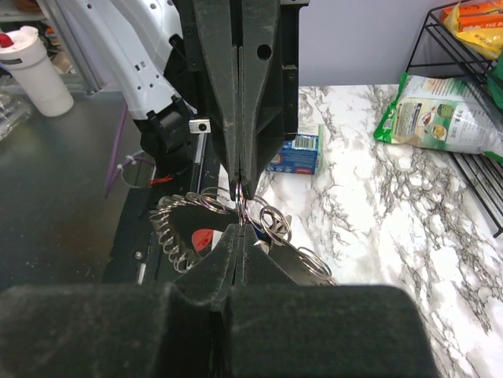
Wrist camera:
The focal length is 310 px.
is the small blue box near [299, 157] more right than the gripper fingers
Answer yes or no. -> Yes
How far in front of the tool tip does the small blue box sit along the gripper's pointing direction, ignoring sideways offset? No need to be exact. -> Approx. 31 centimetres
